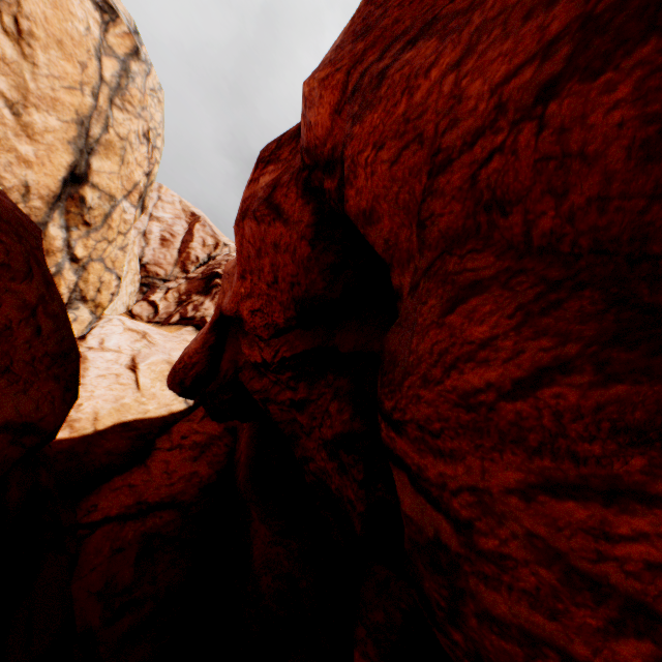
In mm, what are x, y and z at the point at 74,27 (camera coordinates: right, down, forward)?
(-10520, -12475, 13602)

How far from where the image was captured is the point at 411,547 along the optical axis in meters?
2.71

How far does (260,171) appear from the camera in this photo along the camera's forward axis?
534cm

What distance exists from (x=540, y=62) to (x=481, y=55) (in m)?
0.55

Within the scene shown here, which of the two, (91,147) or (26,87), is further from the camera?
(91,147)

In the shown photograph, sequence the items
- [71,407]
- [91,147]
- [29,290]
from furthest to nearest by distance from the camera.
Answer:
[91,147], [71,407], [29,290]

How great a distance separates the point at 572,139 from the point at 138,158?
23.0m

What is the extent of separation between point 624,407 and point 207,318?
905 inches

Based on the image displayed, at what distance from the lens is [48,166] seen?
46.2 ft

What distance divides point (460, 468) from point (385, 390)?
95cm

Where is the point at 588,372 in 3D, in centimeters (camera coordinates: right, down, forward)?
(126, 21, 162)

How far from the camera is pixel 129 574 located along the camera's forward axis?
40.4 feet

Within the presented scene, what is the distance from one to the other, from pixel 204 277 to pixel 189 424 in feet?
40.3

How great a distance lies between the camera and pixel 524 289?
2014mm

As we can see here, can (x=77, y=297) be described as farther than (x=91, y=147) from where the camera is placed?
Yes

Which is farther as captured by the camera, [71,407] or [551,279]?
[71,407]

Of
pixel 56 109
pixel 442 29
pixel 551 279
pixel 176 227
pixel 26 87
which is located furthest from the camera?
pixel 176 227

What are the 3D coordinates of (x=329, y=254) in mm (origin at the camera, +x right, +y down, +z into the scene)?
(-21, -1020, 4441)

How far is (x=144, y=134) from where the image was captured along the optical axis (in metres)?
18.9

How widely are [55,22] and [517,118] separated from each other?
19332 millimetres

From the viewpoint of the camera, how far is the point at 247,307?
7484 millimetres

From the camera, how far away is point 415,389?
8.40 feet

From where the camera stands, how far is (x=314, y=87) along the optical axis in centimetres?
347
